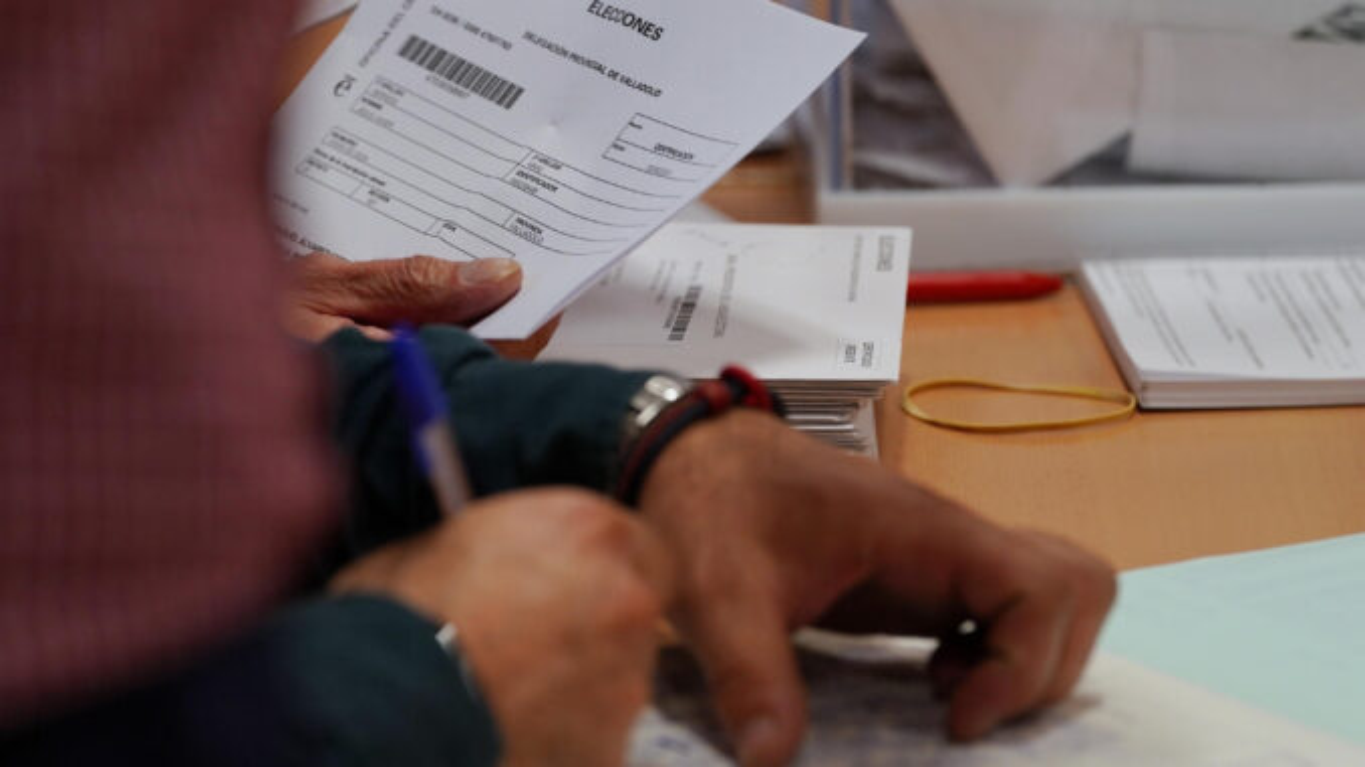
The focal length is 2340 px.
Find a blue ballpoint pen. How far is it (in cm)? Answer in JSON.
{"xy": [429, 421], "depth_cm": 97.2}
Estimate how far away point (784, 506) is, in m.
1.073
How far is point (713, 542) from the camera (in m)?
1.059
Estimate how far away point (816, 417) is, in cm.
135.0
